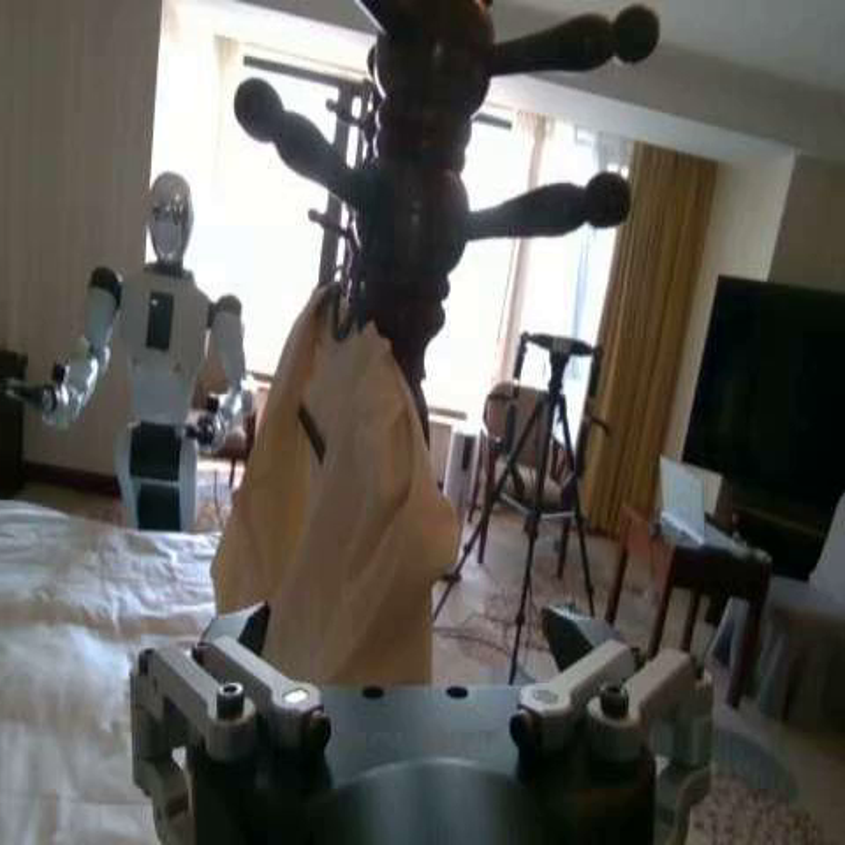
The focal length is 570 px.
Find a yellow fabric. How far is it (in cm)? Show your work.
Location: (661, 238)
Opposite edges: (601, 333), (680, 348)
Size in the image = sqrt((680 - 601)^2 + (348 - 333)^2) = 80 px
True size ≈ 61.1 cm
Depth = focal length * true size / size in the image = 570 * 61.1 / 80 = 435.3 cm
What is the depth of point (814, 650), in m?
2.820
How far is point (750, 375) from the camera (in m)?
3.396
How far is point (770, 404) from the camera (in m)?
3.331
